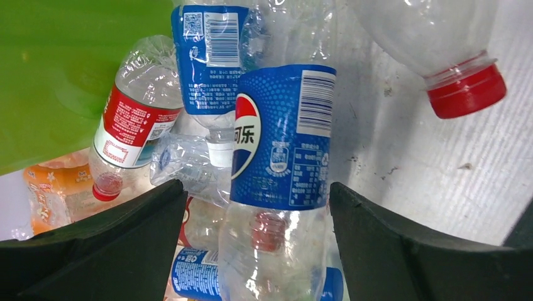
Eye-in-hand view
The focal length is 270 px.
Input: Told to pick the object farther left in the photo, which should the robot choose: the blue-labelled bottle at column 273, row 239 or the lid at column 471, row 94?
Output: the blue-labelled bottle
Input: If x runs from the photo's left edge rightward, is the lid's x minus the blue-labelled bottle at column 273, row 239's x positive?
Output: yes
